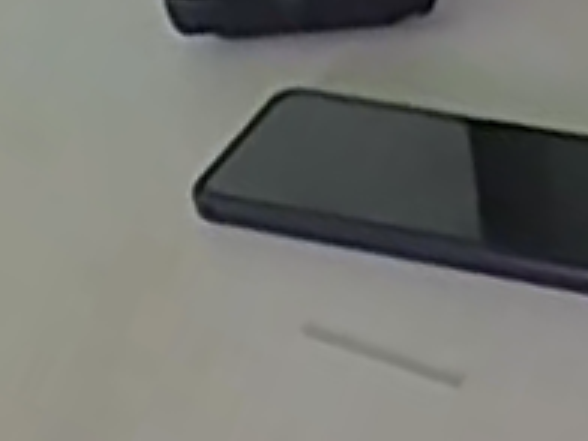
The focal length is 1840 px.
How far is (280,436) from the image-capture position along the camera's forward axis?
57.0 cm

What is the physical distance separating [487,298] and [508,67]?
0.141 m

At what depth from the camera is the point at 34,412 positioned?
0.595 meters

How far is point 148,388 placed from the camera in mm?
596

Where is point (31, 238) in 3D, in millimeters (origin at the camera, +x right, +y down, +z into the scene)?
(-94, 7, 679)

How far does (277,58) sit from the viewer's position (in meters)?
0.749

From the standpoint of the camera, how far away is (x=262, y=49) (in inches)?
29.99

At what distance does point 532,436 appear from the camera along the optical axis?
21.62 inches

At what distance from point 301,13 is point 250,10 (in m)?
0.021

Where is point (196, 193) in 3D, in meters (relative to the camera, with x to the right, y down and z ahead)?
(-0.035, -0.010, 0.676)

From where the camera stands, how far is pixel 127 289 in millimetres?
651

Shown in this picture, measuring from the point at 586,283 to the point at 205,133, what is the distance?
17.7cm

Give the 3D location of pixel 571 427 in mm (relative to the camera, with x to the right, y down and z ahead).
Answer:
(84, 63, 551)

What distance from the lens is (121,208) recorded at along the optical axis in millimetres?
690

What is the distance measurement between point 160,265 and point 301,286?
56 mm

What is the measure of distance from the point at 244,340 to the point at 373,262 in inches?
2.12

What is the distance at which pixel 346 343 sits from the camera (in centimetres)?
60.9
